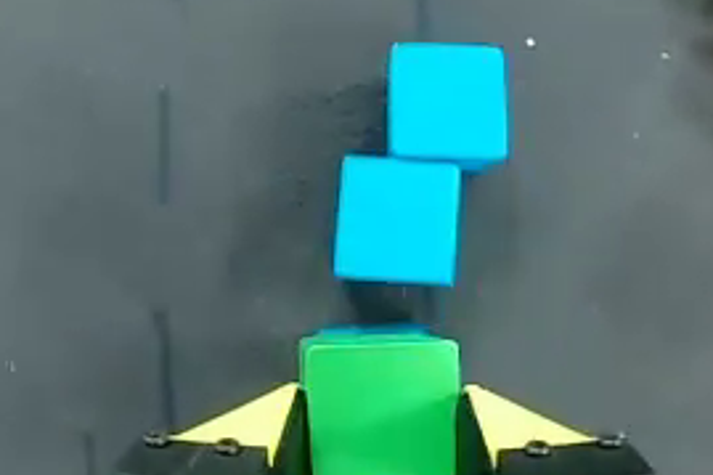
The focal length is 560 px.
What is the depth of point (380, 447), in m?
0.099
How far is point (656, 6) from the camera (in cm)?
17.7
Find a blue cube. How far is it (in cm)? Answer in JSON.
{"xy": [398, 208], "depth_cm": 13.8}
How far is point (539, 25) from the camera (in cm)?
17.4
